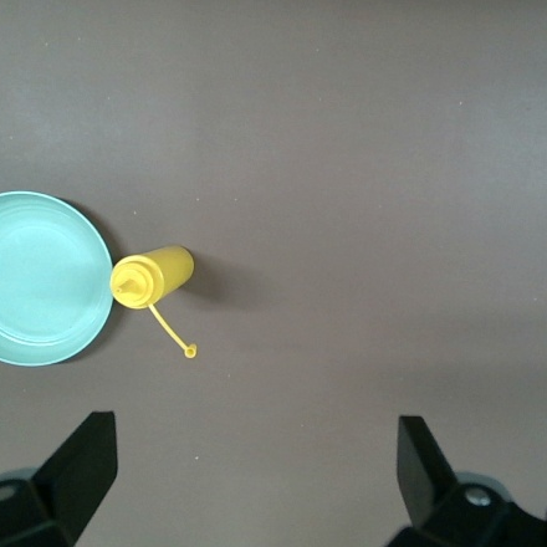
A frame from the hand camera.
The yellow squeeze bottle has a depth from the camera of forty-one centimetres.
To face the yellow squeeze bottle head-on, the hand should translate twelve centimetres to the left and one centimetre up.
